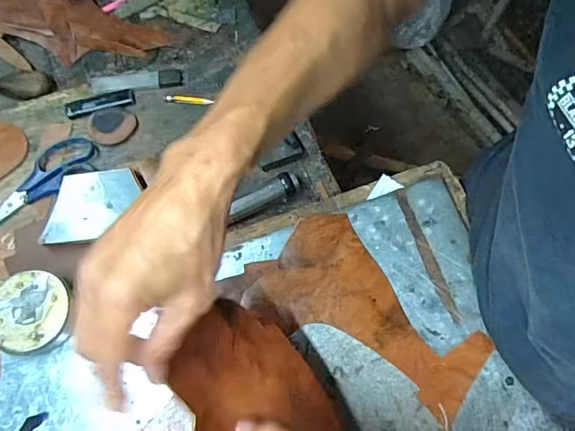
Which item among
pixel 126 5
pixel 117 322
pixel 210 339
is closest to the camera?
pixel 117 322

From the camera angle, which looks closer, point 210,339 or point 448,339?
point 210,339

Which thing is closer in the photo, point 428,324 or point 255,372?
point 255,372

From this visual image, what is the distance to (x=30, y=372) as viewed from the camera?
410 mm

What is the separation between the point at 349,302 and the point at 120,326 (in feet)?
0.778

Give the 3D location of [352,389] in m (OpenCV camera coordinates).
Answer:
(0.058, 0.157, 0.396)

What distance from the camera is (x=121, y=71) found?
58.3 centimetres

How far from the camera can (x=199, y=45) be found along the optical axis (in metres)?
0.602

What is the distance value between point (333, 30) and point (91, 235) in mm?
318

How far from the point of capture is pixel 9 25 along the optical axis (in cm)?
59.4

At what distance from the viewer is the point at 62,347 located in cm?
41.8

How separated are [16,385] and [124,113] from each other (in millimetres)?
312

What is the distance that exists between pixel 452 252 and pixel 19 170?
489 millimetres

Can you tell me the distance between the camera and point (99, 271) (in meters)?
0.240

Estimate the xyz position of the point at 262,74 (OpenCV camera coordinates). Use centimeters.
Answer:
(-1.7, -9.4, 29.3)

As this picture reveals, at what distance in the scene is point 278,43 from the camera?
0.989ft

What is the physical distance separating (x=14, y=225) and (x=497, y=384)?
0.515 meters

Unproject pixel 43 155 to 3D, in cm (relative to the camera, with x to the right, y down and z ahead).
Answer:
(-28.2, -7.0, 50.9)

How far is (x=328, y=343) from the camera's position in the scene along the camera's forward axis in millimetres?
408

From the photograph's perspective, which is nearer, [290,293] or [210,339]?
[210,339]

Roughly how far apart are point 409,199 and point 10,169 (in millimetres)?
457

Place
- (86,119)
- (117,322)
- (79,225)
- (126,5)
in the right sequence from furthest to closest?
(126,5), (86,119), (79,225), (117,322)

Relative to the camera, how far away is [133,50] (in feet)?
1.973
